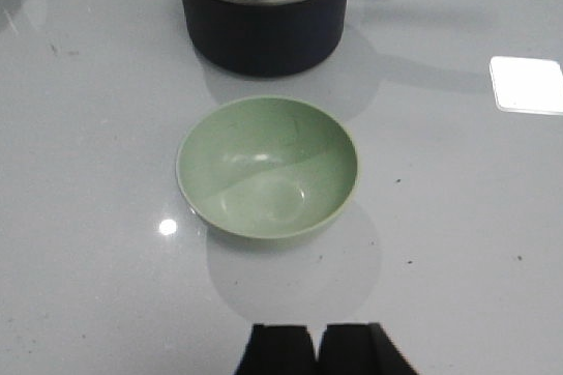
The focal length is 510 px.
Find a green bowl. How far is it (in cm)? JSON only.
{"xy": [267, 167], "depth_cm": 45.1}
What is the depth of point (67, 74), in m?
0.504
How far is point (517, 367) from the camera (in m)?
0.372
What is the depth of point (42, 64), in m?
0.509
